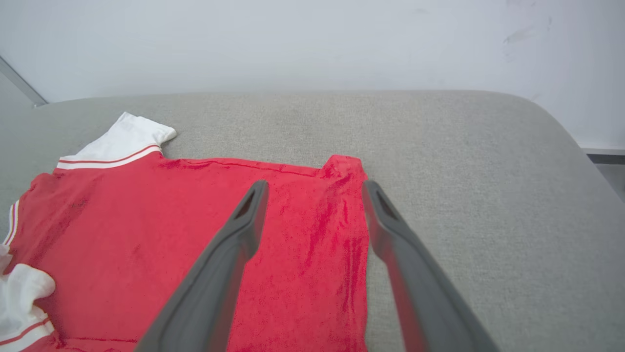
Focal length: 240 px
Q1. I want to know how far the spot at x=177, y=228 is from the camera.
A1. 10.1 inches.

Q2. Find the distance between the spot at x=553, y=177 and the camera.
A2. 10.5 inches.

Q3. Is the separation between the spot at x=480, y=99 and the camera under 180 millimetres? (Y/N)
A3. N.

